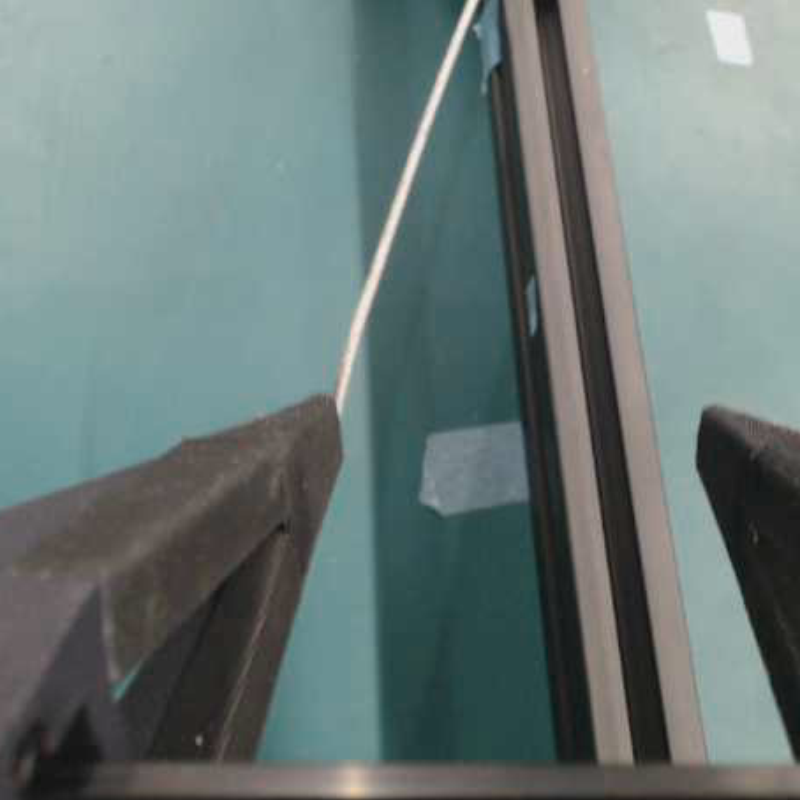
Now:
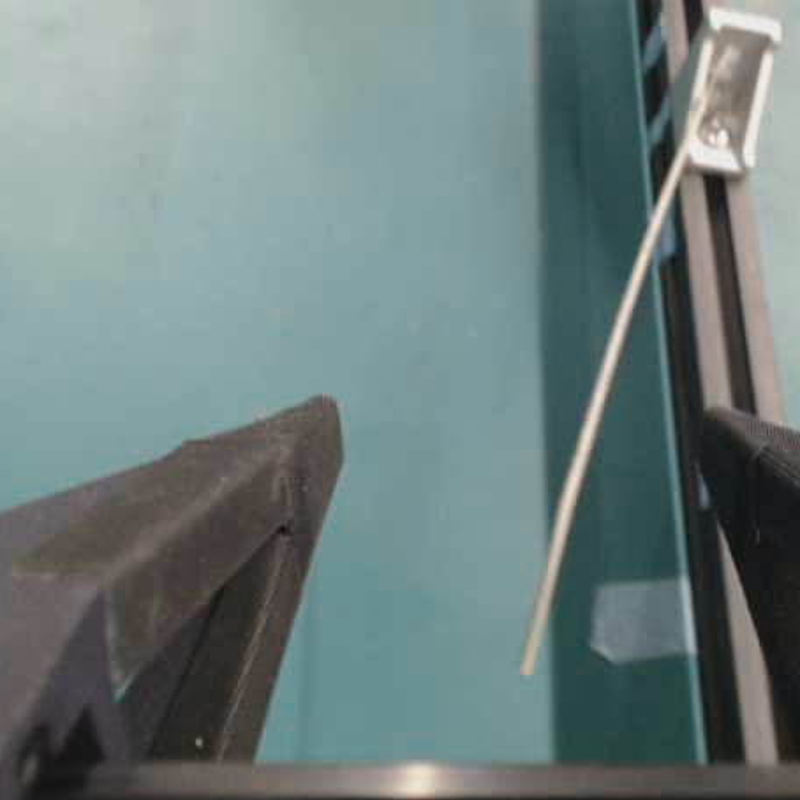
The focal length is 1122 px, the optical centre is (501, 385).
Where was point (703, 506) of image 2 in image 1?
[532, 334]
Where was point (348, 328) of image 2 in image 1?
[134, 164]
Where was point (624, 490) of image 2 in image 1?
[456, 331]
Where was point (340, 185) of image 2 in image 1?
[123, 5]
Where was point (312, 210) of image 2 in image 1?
[90, 33]
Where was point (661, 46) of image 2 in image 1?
out of view
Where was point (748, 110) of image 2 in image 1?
out of view
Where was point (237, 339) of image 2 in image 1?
[1, 180]
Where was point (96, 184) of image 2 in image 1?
out of view
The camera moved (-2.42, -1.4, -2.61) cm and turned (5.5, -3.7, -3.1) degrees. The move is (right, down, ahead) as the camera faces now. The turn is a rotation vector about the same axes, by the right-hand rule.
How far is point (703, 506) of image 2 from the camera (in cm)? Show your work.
Same point in image 1: (532, 334)
Lens distortion: small
With the camera's turn undone = (532, 334) rotated by (-5.5, 3.7, 3.1) degrees = (605, 446)
Shift in x = 605 - 703 = -98 px
Pixels from centre = 605 - 501 = 104 px
Depth = (focal length * move right - pixels from centre * move ahead) / shift = (1122 * (-2.42) - 104 * (-2.61)) / (-98) = (-2715.24 - (-271.44)) / (-98) = -2443.8 / (-98) = 24.9 cm
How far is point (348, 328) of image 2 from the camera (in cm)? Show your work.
Same point in image 1: (134, 164)
Lens distortion: small
With the camera's turn undone = (134, 164) rotated by (-5.5, 3.7, 3.1) degrees = (227, 260)
Shift in x = 227 - 348 = -121 px
Pixels from centre = 227 - 501 = -274 px
Depth = (focal length * move right - pixels from centre * move ahead) / shift = (1122 * (-2.42) - (-274) * (-2.61)) / (-121) = (-2715.24 - 715.14) / (-121) = -3430.38 / (-121) = 28.4 cm
